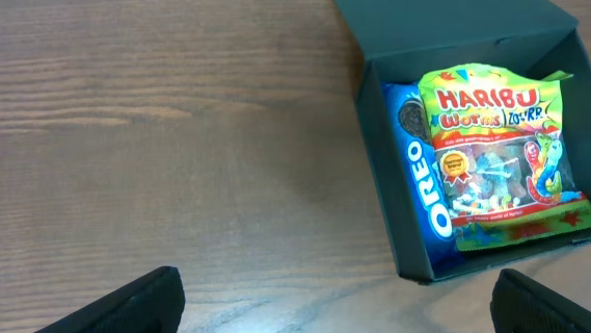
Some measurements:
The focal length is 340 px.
Query: Tell me how to nudge the arm so it's aiming right at the box at column 430, row 24. [cm] Leave out the unit. Positive means right and down.
Result: +8.8, -5.3
Query: how far is the Oreo packet at column 409, row 127 away from the gripper tips
[cm] Leave out the unit.
Result: 22.7
Query: What is the forward (approach-axis) distance from the jaw tips to the box at column 430, row 24? [cm] Leave out the unit.
Result: 26.2
